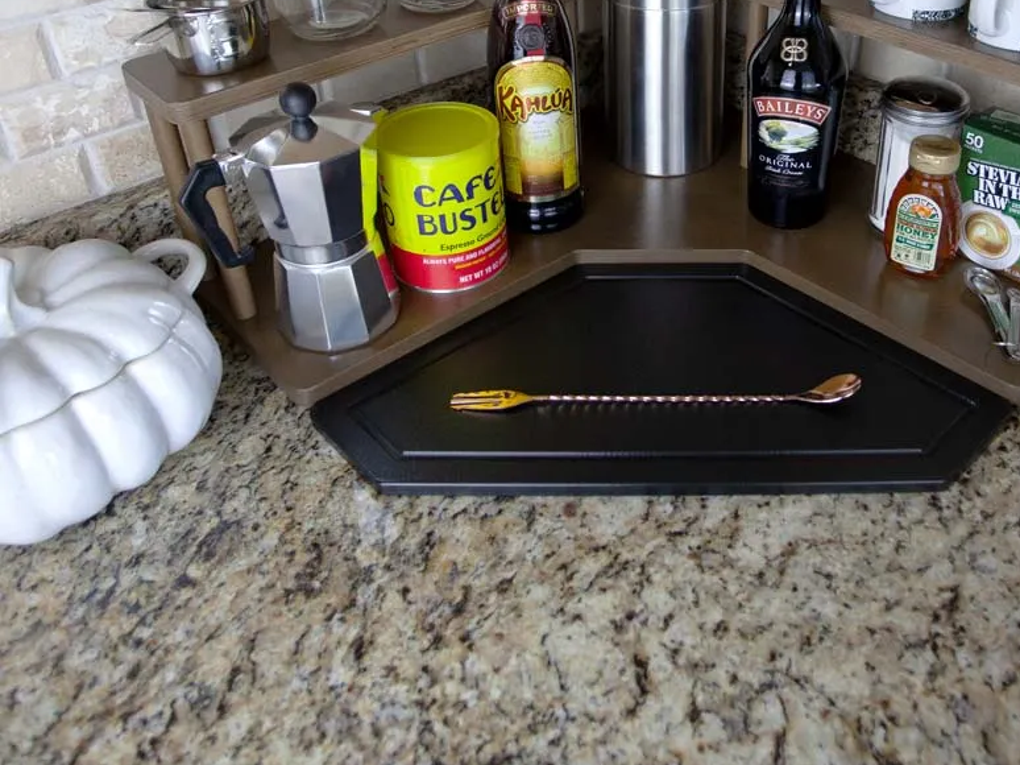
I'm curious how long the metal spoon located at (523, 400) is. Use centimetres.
Best guess, 31 centimetres.
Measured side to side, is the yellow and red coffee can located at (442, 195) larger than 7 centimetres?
Yes
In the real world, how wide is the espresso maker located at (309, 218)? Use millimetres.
Looks like 125 millimetres.
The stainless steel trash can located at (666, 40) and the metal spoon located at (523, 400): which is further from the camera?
I think the stainless steel trash can.
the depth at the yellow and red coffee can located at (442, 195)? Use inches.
About 43 inches from the camera.
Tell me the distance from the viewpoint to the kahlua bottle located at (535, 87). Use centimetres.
Maybe 115 centimetres.
